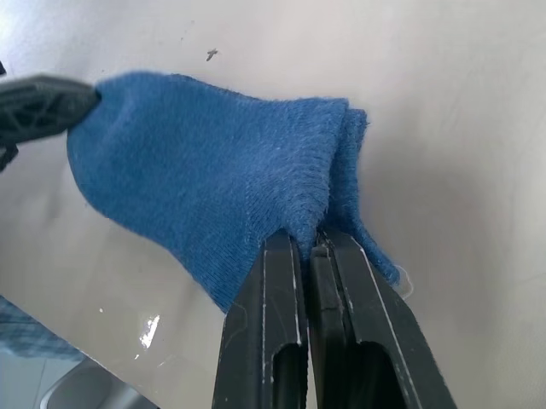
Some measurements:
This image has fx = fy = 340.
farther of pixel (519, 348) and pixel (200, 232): pixel (200, 232)
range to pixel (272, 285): 0.066 m
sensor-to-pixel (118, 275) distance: 0.176 m
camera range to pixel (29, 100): 0.168 m
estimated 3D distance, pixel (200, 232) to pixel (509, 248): 0.104 m
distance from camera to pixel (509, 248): 0.104 m
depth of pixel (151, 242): 0.172 m
